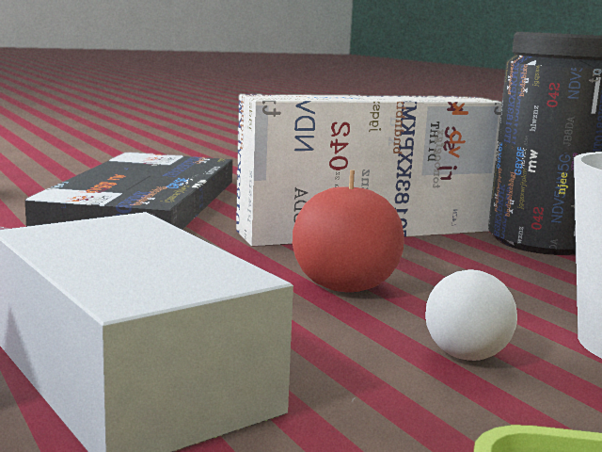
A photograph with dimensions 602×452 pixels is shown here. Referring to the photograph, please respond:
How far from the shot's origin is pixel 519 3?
2894 mm

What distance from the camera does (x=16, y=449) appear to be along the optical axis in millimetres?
252

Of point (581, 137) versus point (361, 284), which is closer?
point (361, 284)

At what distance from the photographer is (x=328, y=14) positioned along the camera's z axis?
12.281 ft

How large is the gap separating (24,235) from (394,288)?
0.20 m

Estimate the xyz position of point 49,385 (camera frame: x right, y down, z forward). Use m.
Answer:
(-0.093, 0.059, 0.277)

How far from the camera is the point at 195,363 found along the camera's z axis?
9.88 inches

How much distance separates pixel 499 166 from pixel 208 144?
447 mm

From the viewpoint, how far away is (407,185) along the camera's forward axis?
51.9 centimetres

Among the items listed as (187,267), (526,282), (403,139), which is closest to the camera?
(187,267)

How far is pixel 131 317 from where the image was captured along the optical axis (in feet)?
0.76

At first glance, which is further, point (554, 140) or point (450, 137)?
point (450, 137)

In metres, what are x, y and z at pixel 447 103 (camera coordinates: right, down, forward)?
(0.100, -0.084, 0.513)

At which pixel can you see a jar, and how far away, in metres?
(545, 138), 0.481 metres

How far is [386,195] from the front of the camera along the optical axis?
0.52m

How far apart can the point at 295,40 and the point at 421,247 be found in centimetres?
330.7

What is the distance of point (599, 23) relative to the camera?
2606 millimetres

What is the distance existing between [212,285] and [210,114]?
3.047 feet
